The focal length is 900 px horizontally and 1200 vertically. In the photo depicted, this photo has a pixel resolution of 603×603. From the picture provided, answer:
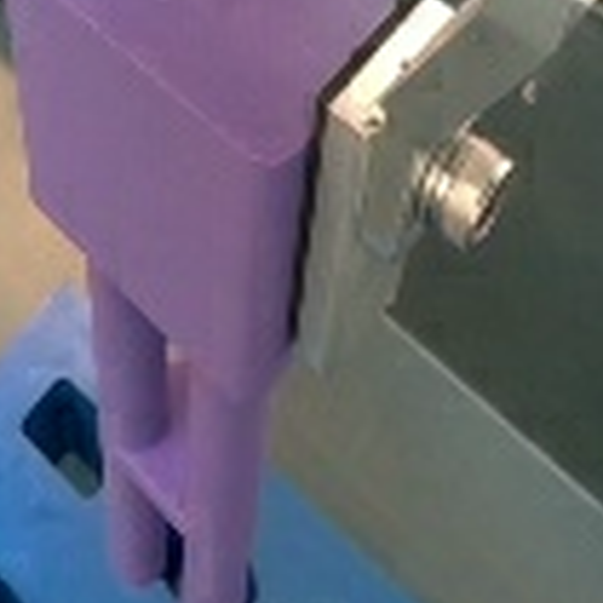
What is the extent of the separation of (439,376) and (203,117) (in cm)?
36.7

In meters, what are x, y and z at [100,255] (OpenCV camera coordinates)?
(-0.033, -0.006, 0.145)

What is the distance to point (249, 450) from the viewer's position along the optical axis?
164mm

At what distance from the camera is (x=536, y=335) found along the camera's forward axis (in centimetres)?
42.6

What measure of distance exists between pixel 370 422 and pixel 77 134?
0.332 m

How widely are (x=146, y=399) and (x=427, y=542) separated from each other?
0.273 m

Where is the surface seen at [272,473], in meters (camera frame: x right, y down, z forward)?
(-0.013, 0.054, 0.373)

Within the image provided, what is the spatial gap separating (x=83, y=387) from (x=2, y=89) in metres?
0.209

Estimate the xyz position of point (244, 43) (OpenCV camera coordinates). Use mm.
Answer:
(-8, -26, 121)

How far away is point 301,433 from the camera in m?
0.444

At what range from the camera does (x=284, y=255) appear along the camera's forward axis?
0.404 feet

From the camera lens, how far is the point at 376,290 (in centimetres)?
13.0

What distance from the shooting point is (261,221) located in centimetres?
11.8

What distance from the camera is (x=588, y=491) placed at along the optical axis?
0.449 m

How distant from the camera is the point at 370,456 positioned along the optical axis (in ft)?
1.454

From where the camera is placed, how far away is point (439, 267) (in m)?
0.443
